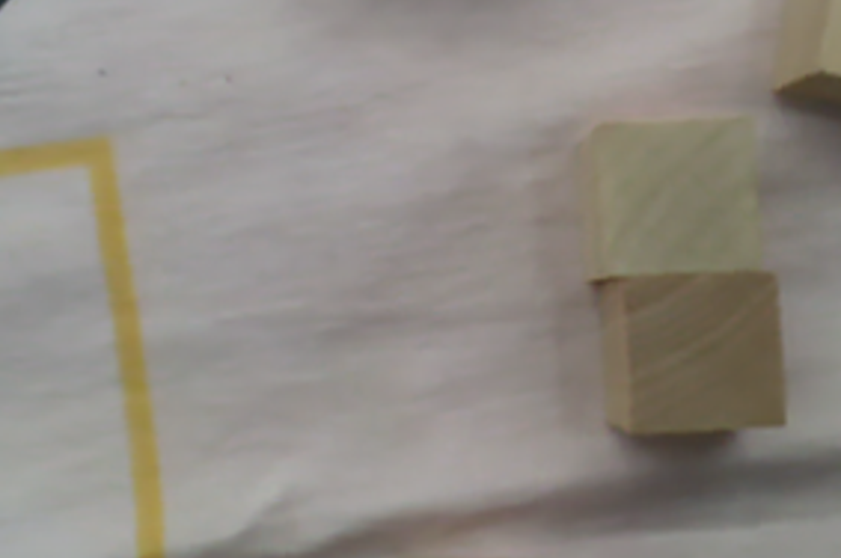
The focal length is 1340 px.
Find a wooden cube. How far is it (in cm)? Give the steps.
Pixel: (690, 325)
Opposite edges: (689, 277), (697, 431)
Size in the image = √((697 − 689)² + (431 − 277)²) = 154 px
True size ≈ 2.9 cm
Distance from the camera = focal length × true size ÷ size in the image = 1340 × 2.9 ÷ 154 = 25.2 cm
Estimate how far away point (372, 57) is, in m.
0.281
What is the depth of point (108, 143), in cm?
27.7
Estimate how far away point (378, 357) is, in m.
0.278
